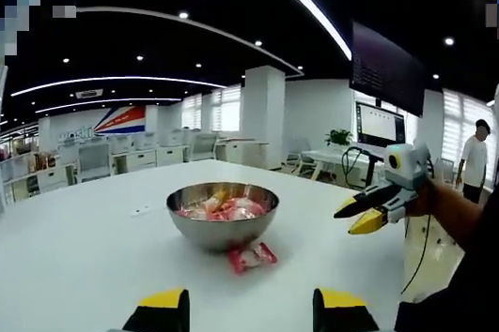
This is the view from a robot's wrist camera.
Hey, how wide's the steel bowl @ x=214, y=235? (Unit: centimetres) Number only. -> 16
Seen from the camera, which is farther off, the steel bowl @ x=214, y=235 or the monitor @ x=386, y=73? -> monitor
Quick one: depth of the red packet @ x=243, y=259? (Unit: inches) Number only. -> 12
